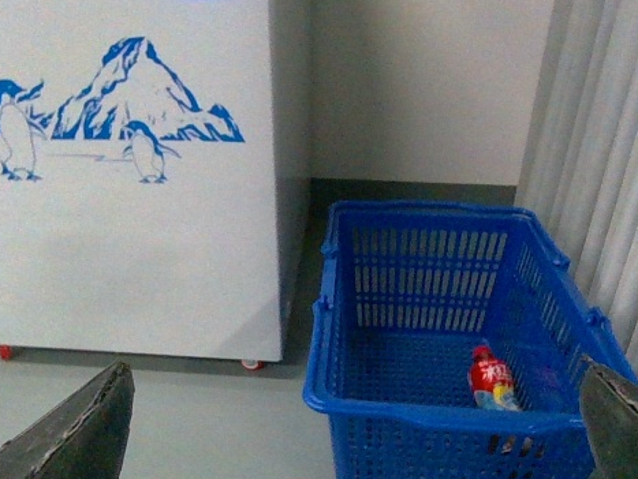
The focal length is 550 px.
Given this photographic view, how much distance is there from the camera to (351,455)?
578 mm

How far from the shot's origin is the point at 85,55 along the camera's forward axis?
61.8cm

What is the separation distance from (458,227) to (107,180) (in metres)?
0.517

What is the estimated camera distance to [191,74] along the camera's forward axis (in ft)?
2.054

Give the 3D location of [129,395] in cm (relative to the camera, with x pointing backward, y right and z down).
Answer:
(-9.7, -3.4, 2.8)

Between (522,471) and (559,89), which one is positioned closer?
(522,471)

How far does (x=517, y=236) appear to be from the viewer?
83.6 centimetres

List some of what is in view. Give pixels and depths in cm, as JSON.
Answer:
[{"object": "drink", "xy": [495, 380], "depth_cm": 76.6}, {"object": "fridge", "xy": [89, 160], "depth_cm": 67.9}, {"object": "basket", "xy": [444, 474], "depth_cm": 58.4}]

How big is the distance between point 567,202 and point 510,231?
148mm

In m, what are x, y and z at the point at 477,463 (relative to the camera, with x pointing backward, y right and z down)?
(-0.571, 0.169, 0.239)

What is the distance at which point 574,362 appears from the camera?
0.615 meters

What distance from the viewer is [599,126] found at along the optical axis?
805 mm

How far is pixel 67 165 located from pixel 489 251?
2.060 ft

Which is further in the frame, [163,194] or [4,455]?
[163,194]

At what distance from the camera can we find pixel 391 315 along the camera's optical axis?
931 mm

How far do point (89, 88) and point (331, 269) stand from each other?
0.371 m

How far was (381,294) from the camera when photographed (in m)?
0.916

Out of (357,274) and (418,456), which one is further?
(357,274)
